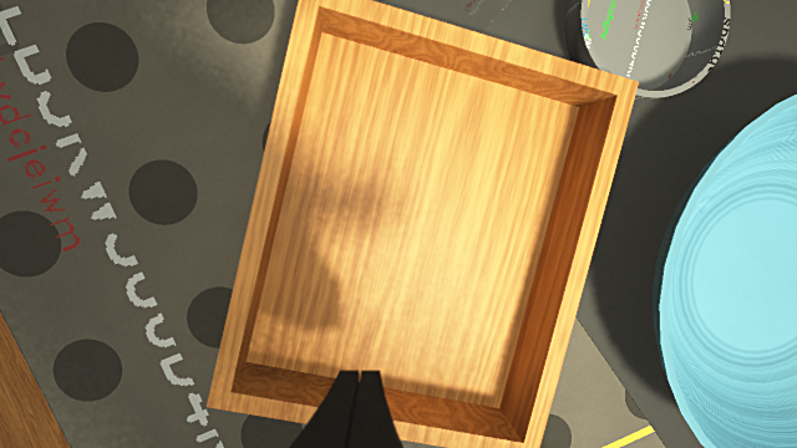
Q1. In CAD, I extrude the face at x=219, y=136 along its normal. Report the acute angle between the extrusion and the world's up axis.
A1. ~0 deg.

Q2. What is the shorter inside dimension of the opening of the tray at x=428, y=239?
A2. ~104 millimeters.

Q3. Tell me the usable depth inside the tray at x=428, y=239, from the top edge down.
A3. ~26 millimeters.

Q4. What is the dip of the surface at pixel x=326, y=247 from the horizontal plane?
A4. ~0 deg.

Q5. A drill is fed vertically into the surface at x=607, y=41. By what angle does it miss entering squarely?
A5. ~0 deg.

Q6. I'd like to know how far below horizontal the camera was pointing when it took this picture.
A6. ~81 deg.

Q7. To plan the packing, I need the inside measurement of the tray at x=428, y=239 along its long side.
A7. ~126 millimeters.

